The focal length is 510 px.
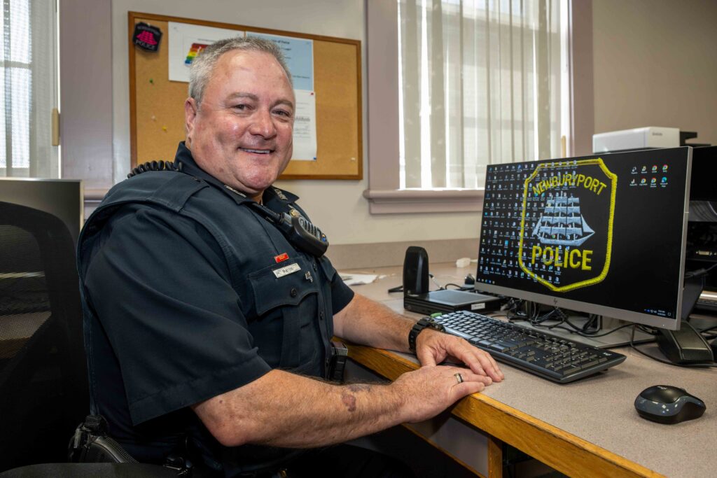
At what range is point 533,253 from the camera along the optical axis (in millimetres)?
1178

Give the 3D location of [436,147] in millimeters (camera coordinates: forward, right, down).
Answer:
(2477, 376, -442)

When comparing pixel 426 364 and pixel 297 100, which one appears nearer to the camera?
pixel 426 364

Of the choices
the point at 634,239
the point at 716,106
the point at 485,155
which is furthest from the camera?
the point at 716,106

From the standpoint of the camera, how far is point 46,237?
913 mm

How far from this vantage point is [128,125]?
6.31ft

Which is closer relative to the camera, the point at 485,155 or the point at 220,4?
the point at 220,4

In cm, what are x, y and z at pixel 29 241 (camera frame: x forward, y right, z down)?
(86, -55, 0)

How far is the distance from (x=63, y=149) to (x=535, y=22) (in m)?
2.33

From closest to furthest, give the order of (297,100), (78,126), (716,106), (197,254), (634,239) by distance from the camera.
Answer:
(197,254)
(634,239)
(78,126)
(297,100)
(716,106)

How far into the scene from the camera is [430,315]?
1.31m

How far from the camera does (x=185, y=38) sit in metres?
1.98

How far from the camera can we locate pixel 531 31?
2703 mm

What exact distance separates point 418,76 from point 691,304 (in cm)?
167

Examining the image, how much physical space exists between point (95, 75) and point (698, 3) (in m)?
3.54

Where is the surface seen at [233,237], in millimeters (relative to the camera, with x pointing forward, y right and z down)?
(870, -212, -2)

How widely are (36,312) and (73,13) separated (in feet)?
4.70

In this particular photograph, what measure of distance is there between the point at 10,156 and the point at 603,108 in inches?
113

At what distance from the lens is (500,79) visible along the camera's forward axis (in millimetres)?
2623

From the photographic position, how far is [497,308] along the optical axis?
1.35 metres

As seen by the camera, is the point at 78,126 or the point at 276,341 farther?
the point at 78,126

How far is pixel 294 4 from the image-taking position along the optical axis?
85.7 inches

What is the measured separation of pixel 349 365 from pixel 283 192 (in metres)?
0.57
